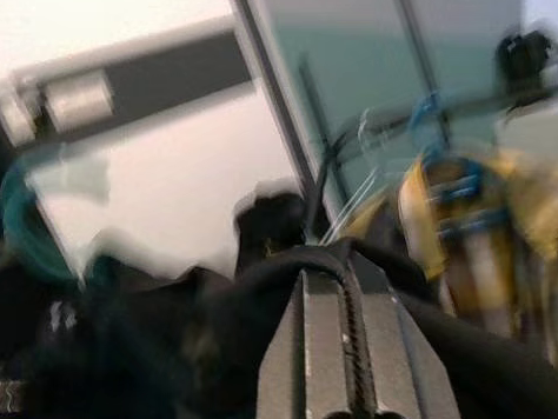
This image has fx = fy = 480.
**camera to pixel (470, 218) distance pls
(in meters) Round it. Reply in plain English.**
The z-distance from the camera to pixel (470, 218) is 0.56 metres.

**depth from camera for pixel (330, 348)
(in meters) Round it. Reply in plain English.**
By my estimate, pixel (330, 348) is 0.08 metres from the camera.

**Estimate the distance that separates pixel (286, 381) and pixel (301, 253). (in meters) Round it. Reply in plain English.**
Pixel (286, 381) and pixel (301, 253) are 0.04 metres apart.

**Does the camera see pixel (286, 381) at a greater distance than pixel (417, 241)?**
no

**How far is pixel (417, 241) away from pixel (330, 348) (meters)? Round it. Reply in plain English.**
Pixel (417, 241) and pixel (330, 348) are 0.45 metres apart.

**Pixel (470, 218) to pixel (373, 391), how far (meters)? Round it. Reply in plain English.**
The direct distance between pixel (470, 218) and pixel (373, 391) works out to 0.53 metres.

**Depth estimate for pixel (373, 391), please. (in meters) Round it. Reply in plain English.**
Pixel (373, 391) appears at a camera distance of 0.07 metres.

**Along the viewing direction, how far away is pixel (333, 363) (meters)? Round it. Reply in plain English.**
Pixel (333, 363) has a depth from the camera of 0.08 metres.

